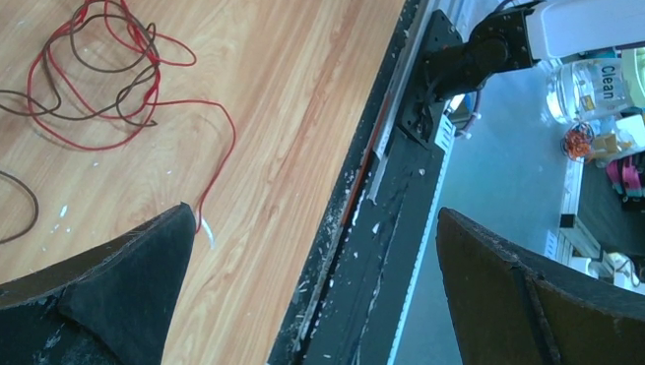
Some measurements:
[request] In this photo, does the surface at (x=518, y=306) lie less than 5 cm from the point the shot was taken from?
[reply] No
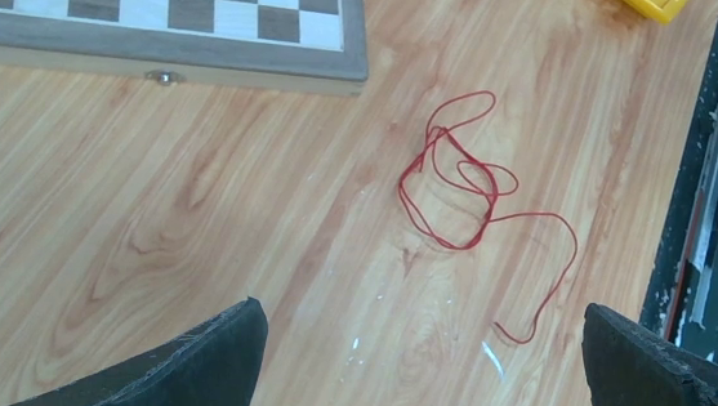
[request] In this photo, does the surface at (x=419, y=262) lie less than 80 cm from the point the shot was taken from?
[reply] Yes
